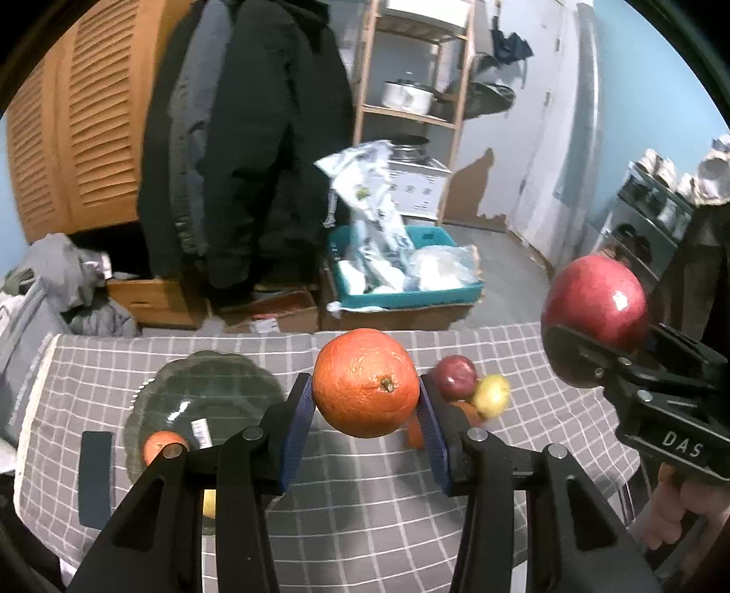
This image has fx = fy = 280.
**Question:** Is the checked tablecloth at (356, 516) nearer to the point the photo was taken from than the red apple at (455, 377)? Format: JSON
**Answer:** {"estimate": true}

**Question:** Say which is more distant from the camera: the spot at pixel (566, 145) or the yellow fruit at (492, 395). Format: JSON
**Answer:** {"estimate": "spot at pixel (566, 145)"}

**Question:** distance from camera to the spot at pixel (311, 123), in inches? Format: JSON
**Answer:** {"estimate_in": 18.9}

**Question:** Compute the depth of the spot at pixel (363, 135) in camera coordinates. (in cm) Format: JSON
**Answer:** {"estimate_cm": 87.1}

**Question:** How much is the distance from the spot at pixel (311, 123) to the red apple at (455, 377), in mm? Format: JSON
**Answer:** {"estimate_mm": 542}

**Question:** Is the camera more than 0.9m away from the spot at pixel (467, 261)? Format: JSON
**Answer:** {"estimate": false}

